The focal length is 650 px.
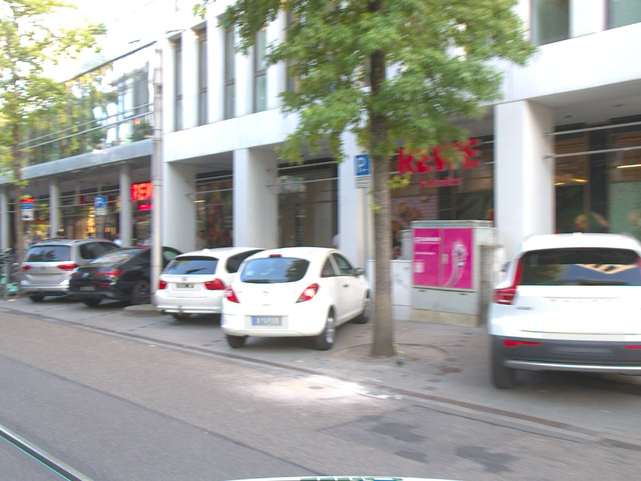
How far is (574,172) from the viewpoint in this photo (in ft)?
58.0

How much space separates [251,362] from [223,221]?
51.1 feet

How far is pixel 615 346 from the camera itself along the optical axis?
6.24m

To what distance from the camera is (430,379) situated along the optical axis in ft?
25.6

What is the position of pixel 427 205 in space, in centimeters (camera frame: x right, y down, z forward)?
(288, -91, 1745)

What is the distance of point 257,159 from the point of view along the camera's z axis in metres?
17.3

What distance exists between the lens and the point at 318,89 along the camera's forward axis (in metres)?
9.33

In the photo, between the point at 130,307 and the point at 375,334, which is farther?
the point at 130,307

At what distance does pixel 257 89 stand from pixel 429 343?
985 centimetres

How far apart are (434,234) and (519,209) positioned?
61.6 inches

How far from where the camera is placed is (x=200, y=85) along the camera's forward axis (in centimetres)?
1928

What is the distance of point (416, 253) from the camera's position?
481 inches

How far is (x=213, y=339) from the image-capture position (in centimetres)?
1106

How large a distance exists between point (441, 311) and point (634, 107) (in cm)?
543

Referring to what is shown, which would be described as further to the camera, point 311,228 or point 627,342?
point 311,228

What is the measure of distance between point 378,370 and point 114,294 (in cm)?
889

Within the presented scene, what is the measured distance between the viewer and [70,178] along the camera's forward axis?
28.0 meters

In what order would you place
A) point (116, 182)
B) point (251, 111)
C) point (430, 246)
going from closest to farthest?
point (430, 246), point (251, 111), point (116, 182)

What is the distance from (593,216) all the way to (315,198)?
11.8 metres

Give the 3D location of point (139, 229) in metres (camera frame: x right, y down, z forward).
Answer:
(-8.09, -0.47, 28.86)

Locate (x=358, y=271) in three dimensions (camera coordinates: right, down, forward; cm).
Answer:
(68, 52, 1163)

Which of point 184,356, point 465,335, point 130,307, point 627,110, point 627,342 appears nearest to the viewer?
point 627,342

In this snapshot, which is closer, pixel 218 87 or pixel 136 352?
pixel 136 352
